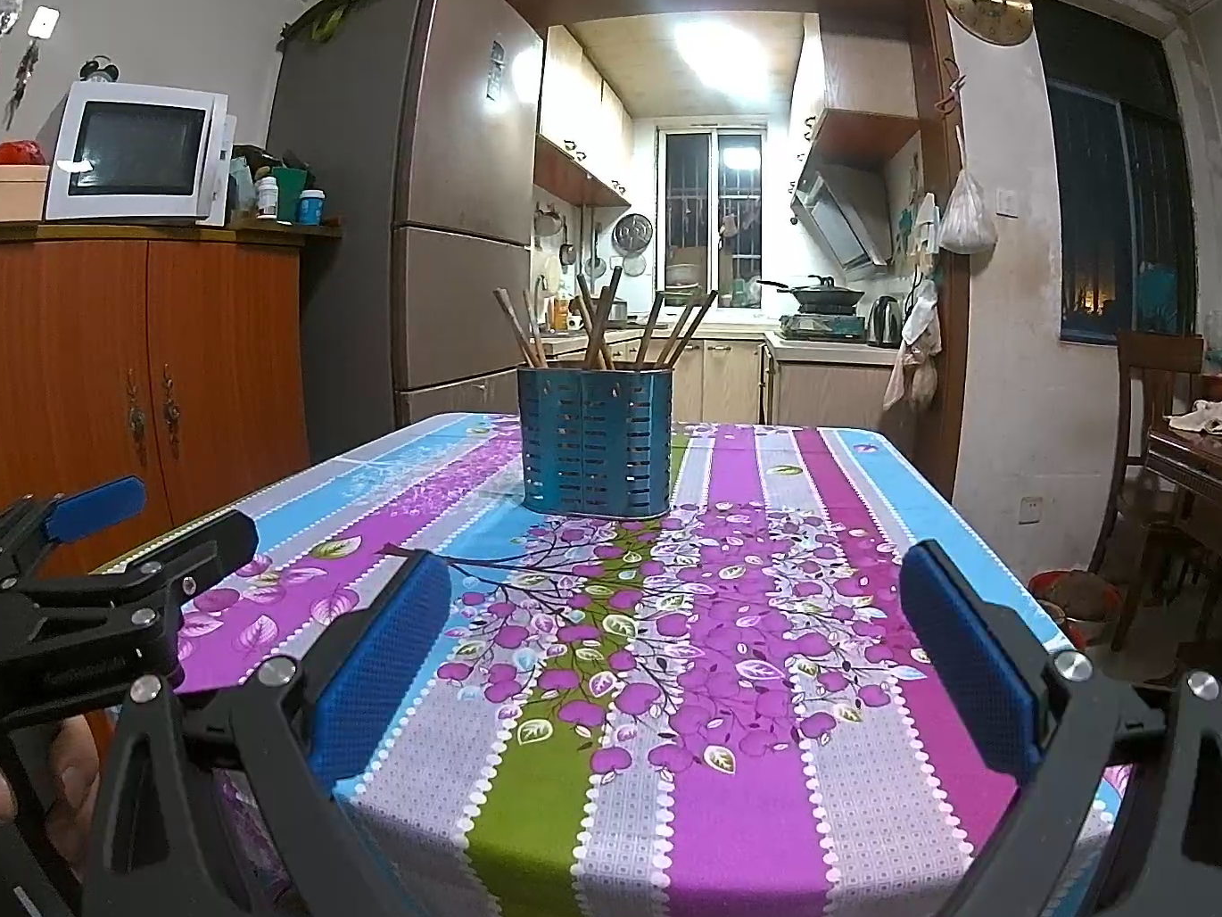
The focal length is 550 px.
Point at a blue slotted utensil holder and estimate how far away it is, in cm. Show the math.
Pixel: (595, 429)
Edge pixels: (522, 440), (670, 444)
Span in pixels = √((670 − 522)² + (444 − 440)²) = 148 px
True span ≈ 14.0 cm
Depth = focal length × true span / span in pixels = 550 × 14.0 / 148 = 52.0 cm
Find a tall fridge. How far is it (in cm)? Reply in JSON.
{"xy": [412, 115], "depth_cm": 94.9}
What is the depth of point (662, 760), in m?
0.213
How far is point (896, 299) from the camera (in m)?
2.162
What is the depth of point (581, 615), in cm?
33.8
